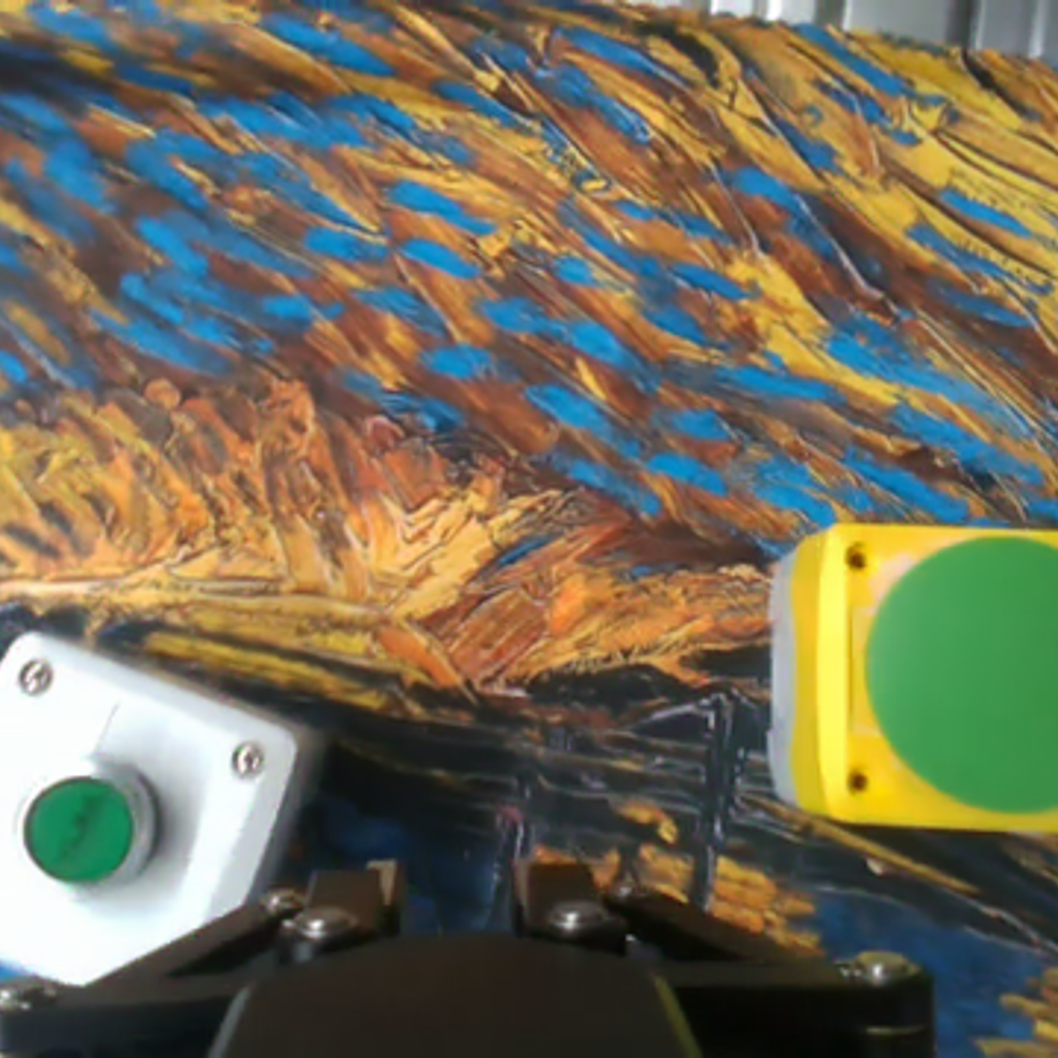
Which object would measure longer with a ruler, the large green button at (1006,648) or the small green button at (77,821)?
large green button

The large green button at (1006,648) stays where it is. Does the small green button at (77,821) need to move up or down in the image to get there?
up

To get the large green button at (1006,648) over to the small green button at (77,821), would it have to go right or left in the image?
left

